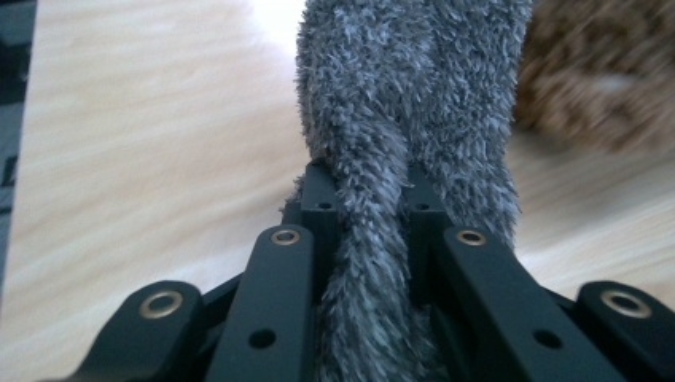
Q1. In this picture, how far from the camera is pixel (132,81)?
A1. 23.9 cm.

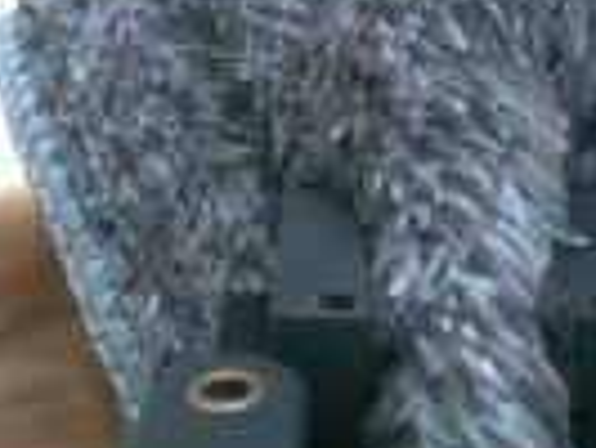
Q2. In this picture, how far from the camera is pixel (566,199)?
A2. 9.4 cm.

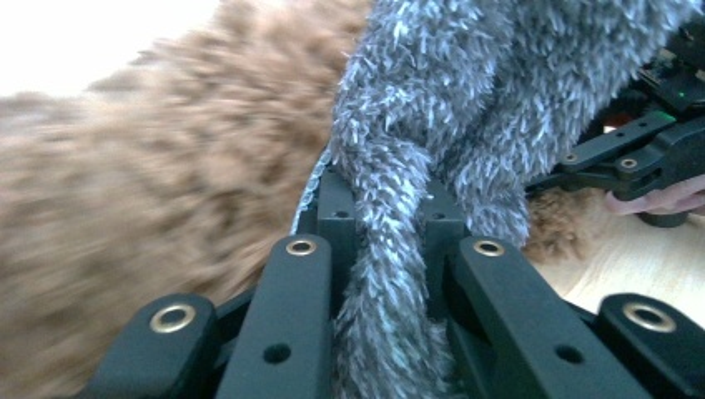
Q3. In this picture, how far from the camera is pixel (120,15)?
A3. 29.1 cm.

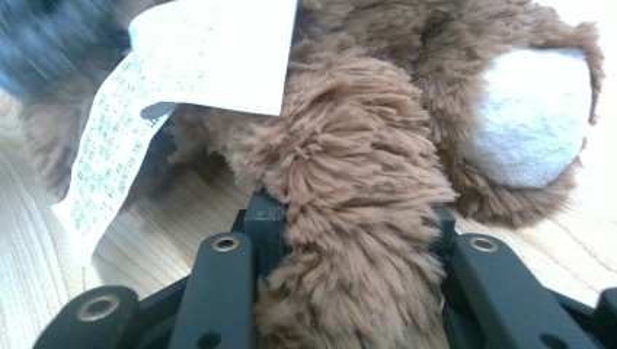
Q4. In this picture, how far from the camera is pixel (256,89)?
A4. 7.9 cm.

